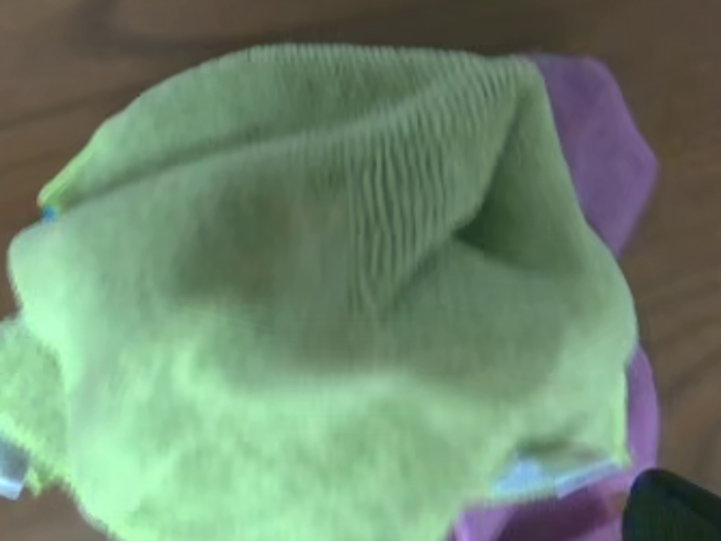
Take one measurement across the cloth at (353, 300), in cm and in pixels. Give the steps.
Real span ≈ 16.3 cm
Edge pixels: (80, 505), (558, 148)
Span in the image = √((558 − 80)² + (505 − 148)²) = 597 px
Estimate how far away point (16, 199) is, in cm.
31.0
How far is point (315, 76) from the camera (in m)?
0.178
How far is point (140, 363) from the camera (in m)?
0.177
